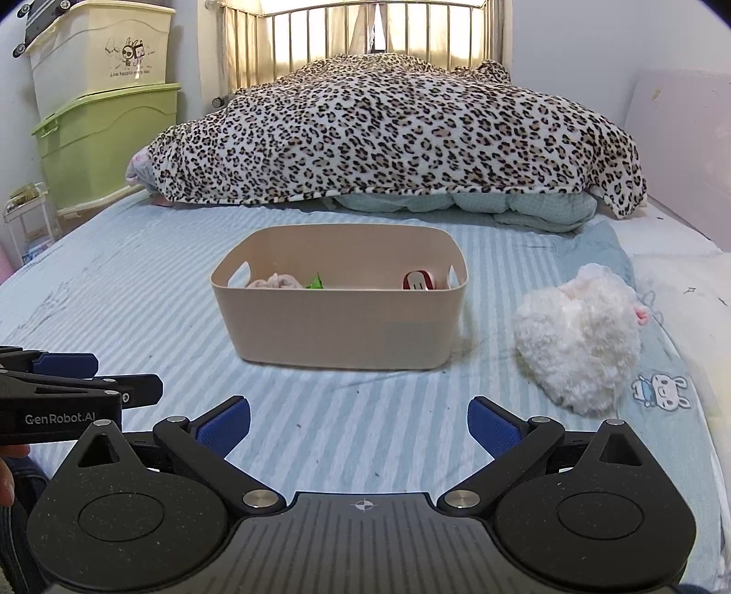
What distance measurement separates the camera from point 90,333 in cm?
45.1

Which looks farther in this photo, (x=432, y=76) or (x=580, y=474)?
(x=432, y=76)

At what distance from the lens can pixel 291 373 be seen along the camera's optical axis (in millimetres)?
407

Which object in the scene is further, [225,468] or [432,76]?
[432,76]

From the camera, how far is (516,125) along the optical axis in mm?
636

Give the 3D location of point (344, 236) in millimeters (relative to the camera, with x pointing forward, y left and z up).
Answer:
(514, 29, 129)

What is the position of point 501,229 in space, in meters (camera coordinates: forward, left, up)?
(0.749, -0.331, 0.219)

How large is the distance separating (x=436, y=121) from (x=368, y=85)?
222 mm

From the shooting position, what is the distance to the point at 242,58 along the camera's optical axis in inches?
58.56

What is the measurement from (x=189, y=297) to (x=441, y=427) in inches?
17.99

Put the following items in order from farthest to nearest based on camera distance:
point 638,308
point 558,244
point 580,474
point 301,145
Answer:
1. point 301,145
2. point 558,244
3. point 638,308
4. point 580,474

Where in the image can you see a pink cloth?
(276, 281)

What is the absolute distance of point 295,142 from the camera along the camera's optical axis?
77.0 centimetres

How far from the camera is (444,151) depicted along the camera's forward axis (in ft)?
2.306

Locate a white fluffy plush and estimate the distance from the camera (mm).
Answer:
(577,336), 321 mm

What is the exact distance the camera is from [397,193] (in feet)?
2.582

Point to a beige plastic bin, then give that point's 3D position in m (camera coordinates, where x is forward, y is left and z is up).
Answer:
(341, 326), at (0.363, 0.023, -0.005)

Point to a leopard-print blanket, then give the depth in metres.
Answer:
(396, 132), 0.705 metres

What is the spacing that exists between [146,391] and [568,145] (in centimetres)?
86.7

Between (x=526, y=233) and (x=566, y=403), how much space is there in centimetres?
55.1

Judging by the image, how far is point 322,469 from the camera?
0.301 metres

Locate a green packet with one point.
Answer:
[316, 281]
